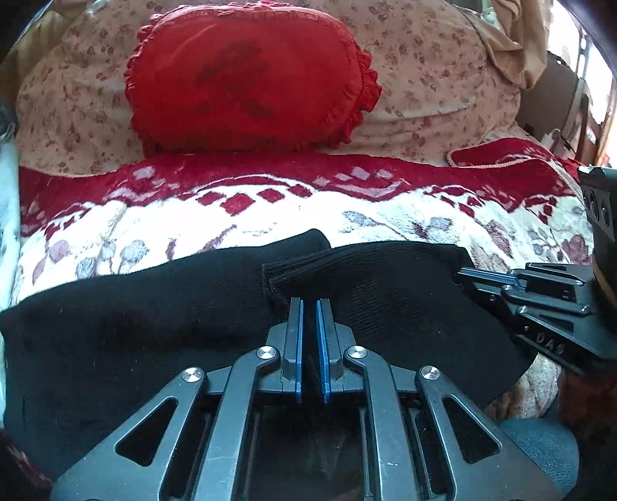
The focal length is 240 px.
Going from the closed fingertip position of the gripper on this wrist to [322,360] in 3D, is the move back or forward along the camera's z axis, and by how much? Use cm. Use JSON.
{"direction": "back", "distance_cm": 5.2}

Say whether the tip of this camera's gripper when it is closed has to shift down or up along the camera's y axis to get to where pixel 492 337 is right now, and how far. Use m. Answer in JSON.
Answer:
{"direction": "down", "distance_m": 0.025}

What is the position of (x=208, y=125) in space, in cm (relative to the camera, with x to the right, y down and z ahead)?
(-13.9, -18.0, 28.2)

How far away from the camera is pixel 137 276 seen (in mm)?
112

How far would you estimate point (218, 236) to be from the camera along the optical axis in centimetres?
17.2

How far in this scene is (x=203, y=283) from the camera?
117 mm

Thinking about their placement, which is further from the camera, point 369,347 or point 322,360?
point 369,347

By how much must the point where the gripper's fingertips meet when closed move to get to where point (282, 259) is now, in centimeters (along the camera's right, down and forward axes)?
(-1.3, -3.1, 0.8)

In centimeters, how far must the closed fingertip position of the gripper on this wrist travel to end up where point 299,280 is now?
2.1

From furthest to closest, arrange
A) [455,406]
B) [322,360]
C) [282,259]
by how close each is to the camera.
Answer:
[282,259] > [322,360] > [455,406]

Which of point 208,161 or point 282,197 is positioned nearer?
point 282,197

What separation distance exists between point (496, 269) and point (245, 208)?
0.844ft

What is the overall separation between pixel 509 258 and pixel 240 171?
325mm

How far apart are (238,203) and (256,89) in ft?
0.645

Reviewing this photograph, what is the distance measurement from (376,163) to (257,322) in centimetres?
27.0

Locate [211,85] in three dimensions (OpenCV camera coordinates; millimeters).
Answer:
(-130, -231, 249)

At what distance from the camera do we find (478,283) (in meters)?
0.140

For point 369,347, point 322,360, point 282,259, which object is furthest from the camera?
point 282,259

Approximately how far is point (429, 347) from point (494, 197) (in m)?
0.323

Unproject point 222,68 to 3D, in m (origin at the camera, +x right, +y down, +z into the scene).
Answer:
(-0.114, -0.252, 0.238)

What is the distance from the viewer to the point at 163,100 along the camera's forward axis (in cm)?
24.2

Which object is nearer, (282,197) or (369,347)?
(369,347)

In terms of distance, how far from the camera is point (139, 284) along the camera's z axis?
108mm

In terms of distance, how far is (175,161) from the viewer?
262 millimetres

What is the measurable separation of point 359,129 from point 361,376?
45.5 cm

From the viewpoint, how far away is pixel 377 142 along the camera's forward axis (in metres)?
0.436

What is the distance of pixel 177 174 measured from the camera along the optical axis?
0.239 metres
